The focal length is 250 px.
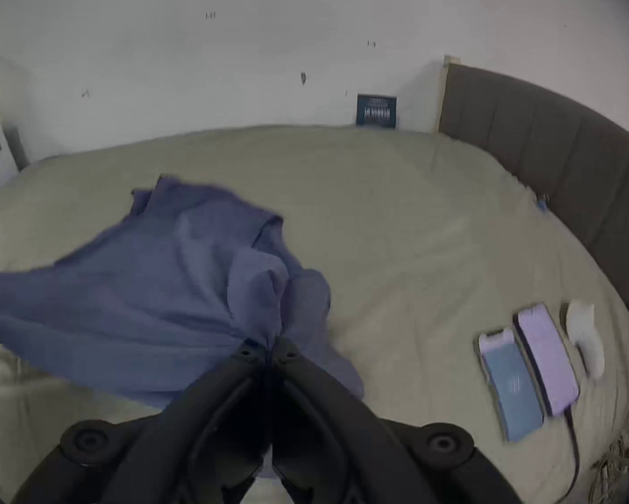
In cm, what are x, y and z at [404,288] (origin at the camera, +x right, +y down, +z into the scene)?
(11.7, 4.8, 31.6)

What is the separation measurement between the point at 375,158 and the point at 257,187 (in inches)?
12.80

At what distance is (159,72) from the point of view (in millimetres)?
678

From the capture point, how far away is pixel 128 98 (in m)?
0.709

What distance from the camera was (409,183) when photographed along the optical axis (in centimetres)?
51.5

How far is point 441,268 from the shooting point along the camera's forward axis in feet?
1.124

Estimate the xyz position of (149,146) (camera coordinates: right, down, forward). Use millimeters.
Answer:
(-576, -370, 703)

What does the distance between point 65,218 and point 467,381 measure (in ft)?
2.490

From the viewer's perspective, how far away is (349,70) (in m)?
0.809

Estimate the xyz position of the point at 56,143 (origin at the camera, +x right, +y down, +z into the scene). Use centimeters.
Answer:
(-128.7, -53.1, 72.1)

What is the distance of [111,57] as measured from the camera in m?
0.568

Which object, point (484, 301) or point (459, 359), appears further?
point (484, 301)

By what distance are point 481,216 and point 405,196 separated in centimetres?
16.0

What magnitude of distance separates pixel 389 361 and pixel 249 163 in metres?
0.523

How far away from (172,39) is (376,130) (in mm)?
860

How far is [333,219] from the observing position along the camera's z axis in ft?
1.354

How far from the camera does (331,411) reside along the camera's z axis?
0.063 meters

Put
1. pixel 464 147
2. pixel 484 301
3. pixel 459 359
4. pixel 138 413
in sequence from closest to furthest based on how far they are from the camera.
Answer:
1. pixel 138 413
2. pixel 459 359
3. pixel 484 301
4. pixel 464 147

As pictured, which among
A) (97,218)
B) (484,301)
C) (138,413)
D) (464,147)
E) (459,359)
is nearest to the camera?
(138,413)

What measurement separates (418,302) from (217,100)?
0.966m

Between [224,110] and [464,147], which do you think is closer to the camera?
[464,147]

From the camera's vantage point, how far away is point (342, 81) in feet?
2.752

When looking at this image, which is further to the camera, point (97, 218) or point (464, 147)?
point (464, 147)
